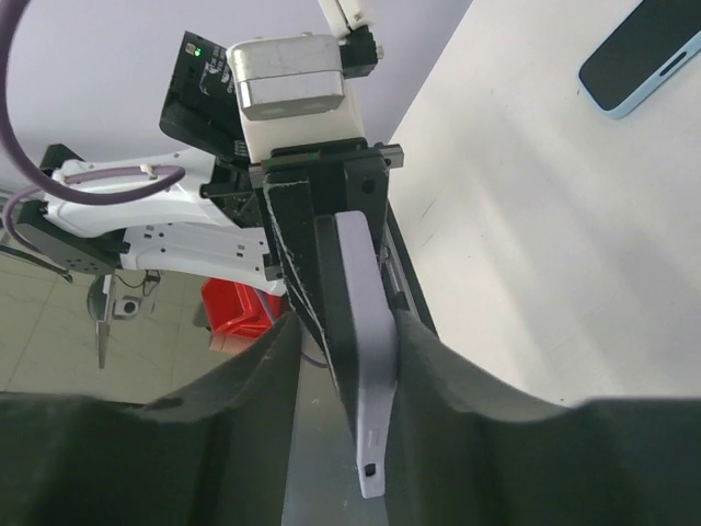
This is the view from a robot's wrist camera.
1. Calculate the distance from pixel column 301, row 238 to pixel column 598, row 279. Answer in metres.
0.25 m
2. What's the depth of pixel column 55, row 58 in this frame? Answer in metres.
0.63 m
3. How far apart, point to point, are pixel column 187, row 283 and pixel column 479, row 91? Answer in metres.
2.78 m
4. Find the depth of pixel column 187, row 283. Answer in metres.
2.97 m
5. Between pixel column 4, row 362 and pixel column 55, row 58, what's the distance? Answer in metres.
2.25 m
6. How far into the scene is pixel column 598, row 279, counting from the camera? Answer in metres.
0.33 m
